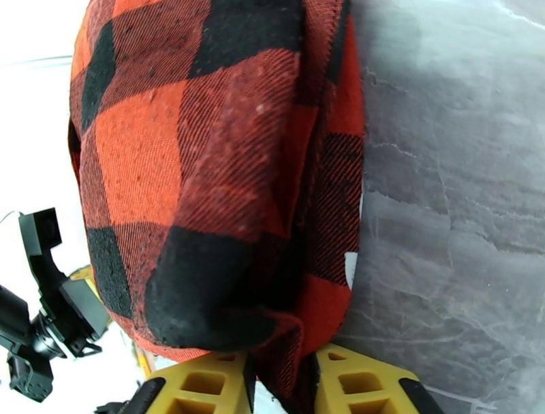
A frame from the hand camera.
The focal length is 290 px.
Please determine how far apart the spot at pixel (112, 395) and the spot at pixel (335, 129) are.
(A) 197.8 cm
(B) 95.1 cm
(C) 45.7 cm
B

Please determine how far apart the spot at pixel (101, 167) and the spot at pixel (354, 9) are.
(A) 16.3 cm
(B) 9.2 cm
B

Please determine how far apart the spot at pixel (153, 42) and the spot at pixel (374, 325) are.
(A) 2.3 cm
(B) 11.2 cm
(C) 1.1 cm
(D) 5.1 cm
B

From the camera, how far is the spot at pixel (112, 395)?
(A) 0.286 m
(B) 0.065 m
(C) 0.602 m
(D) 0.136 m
C

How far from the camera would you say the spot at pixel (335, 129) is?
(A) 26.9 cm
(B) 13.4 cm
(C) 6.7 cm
C

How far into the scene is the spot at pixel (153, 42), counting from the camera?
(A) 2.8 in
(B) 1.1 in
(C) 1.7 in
A

